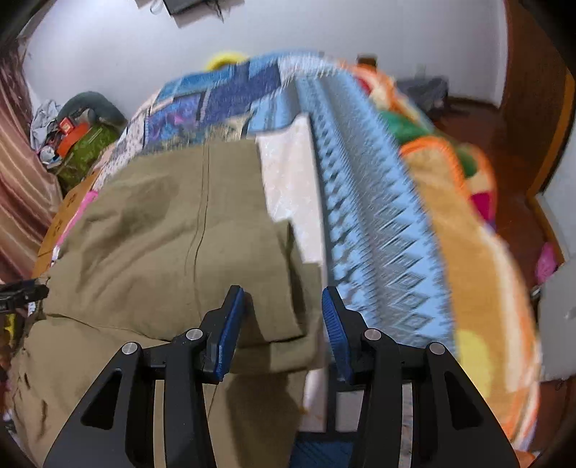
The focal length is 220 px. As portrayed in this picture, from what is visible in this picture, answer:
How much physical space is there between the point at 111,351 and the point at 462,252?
0.918 feet

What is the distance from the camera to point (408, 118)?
8.04 inches

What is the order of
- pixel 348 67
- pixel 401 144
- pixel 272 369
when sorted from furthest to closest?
pixel 348 67, pixel 401 144, pixel 272 369

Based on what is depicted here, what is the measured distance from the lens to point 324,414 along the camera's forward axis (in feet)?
0.34

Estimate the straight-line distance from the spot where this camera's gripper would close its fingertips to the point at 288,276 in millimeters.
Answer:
15

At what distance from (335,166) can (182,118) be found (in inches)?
17.62

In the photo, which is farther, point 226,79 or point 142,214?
point 226,79

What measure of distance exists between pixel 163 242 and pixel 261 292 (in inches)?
3.83

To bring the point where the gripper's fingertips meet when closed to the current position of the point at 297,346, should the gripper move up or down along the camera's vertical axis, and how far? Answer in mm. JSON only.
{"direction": "down", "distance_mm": 25}

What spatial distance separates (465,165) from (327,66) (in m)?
0.30

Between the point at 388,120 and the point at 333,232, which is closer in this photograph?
the point at 333,232

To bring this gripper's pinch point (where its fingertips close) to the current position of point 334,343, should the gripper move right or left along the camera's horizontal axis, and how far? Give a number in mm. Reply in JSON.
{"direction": "right", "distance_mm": 22}

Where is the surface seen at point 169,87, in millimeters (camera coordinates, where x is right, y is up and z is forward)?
(-365, 492, 533)

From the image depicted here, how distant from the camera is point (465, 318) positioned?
10.9 centimetres

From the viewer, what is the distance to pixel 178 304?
0.13m

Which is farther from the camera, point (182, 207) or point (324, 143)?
point (324, 143)

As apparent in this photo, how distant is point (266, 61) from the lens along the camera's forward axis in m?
0.42

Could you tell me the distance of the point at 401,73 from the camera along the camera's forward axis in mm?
1032

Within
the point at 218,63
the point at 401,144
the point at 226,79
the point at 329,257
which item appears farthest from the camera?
the point at 218,63

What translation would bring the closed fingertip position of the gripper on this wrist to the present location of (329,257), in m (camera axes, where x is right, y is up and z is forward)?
(0.035, 0.022, 0.038)

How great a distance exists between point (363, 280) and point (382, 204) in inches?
2.67

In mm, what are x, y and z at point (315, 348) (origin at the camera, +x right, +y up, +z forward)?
(20, -64, 119)

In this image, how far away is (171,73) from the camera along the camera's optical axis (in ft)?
3.35

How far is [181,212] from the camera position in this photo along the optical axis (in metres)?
0.19

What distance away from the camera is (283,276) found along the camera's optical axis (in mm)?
129

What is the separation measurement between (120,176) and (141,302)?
0.18 meters

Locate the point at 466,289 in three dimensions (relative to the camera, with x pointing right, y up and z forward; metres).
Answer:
(0.134, -0.037, 0.117)
